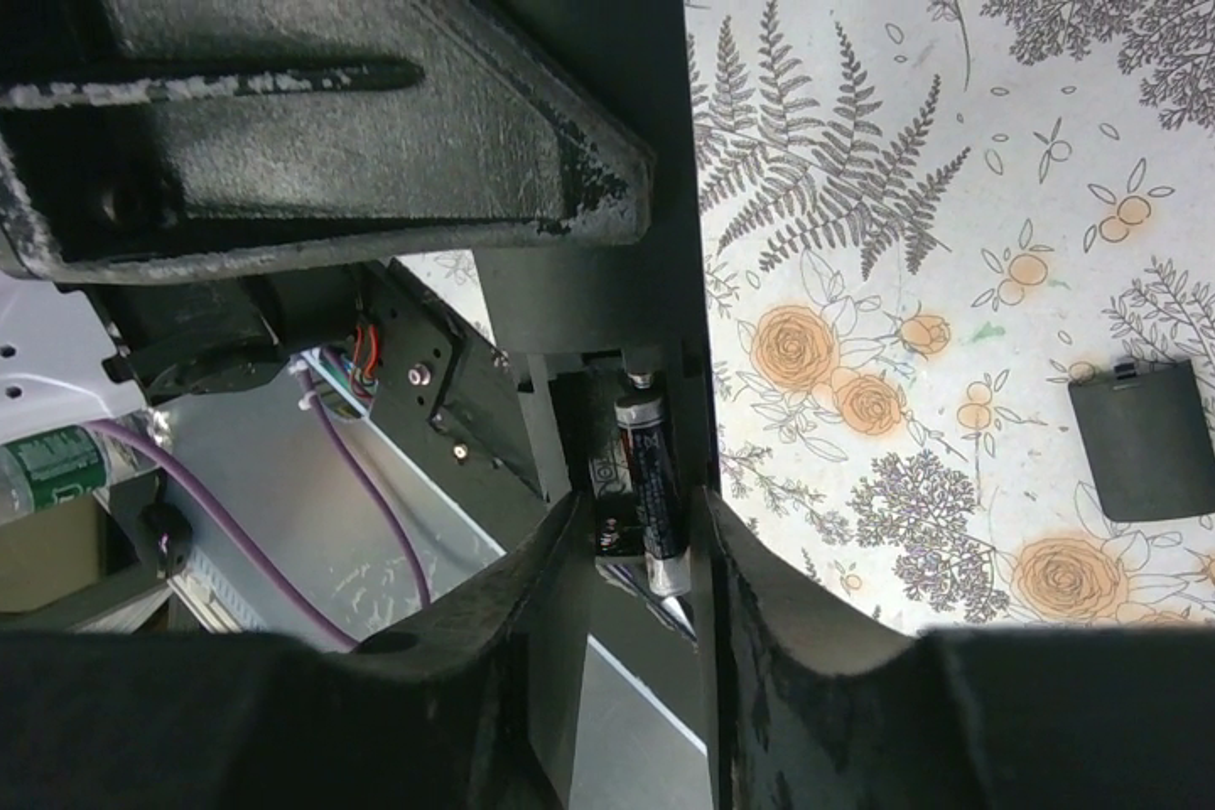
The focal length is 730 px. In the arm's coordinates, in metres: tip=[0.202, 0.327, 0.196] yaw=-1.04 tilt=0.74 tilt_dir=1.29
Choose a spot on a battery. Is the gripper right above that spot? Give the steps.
Battery: at (640, 409)
Going straight down, the gripper lands at: (640, 502)
Error right in the image ≈ 0.004 m
Error up in the image ≈ 0.023 m
Image right, in the arm's axes = (cos(yaw), sin(yaw)) = (cos(-1.04), sin(-1.04)) = (0.506, -0.862)
Image up, in the arm's axes = (-sin(yaw), cos(yaw)) = (0.862, 0.506)
Move = error right × image right + error up × image up = 0.004 × (0.506, -0.862) + 0.023 × (0.862, 0.506) = (0.022, 0.008) m
Goal = tip + move = (0.202, 0.327) + (0.022, 0.008) = (0.224, 0.335) m
Distance to move = √(0.022² + 0.008²) = 0.023 m
Lined up (within 0.02 m)? 0.023 ≥ 0.02, so no
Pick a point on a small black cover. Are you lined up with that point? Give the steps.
Small black cover: at (1136, 409)
Going straight down, the gripper lands at: (640, 502)
Error right in the image ≈ 0.090 m
Error up in the image ≈ -0.023 m (as if seen from straight overhead; perspective puts the point's pixel above the landing spot)
Image right, in the arm's axes = (cos(yaw), sin(yaw)) = (cos(-1.04), sin(-1.04)) = (0.506, -0.862)
Image up, in the arm's axes = (-sin(yaw), cos(yaw)) = (0.862, 0.506)
Move = error right × image right + error up × image up = 0.090 × (0.506, -0.862) + (-0.023) × (0.862, 0.506) = (0.026, -0.089) m
Goal = tip + move = (0.202, 0.327) + (0.026, -0.089) = (0.228, 0.238) m
Distance to move = √(0.026² + (-0.089)²) = 0.093 m
Lined up (within 0.02 m)? 0.093 ≥ 0.02, so no
